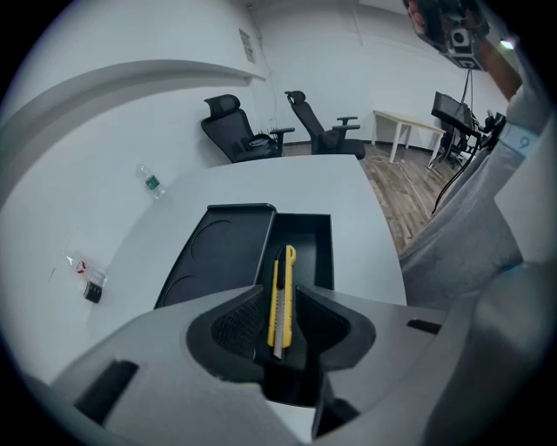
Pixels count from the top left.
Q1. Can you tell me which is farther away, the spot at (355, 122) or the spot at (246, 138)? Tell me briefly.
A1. the spot at (355, 122)

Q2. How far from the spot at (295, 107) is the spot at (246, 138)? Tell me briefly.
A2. roughly 0.56 m

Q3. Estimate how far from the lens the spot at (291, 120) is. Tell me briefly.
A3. The camera is 2.27 m from the spot at (291, 120).

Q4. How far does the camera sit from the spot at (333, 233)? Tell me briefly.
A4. Its depth is about 0.26 m.

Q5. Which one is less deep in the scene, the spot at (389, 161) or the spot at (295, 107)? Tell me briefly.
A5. The spot at (295, 107), I think.

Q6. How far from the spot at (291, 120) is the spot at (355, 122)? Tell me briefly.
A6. 1.31 m or so.

